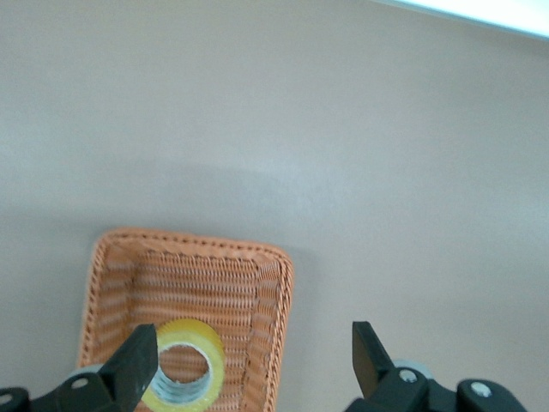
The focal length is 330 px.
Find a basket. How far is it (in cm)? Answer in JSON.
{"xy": [249, 284], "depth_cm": 46.9}
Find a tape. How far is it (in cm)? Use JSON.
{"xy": [183, 376], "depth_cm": 46.2}
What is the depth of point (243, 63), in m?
0.467
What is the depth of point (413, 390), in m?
0.096
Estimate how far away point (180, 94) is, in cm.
45.7
